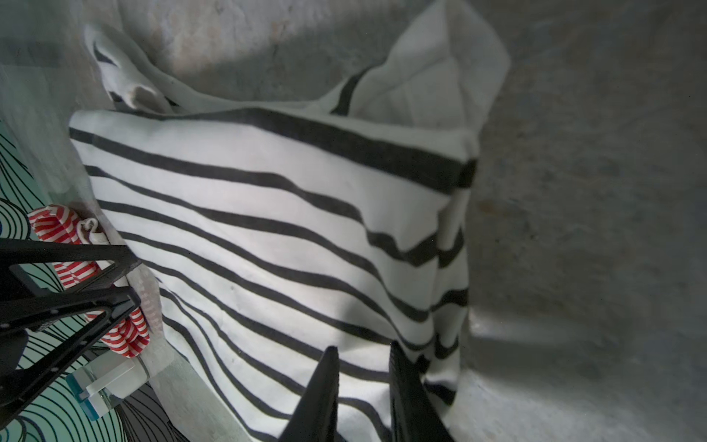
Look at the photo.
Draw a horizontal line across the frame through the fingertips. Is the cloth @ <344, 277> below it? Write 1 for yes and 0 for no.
0
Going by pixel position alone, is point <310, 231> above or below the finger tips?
above
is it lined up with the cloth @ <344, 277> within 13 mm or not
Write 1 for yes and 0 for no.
0
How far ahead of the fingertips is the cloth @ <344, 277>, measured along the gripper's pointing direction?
~8 mm
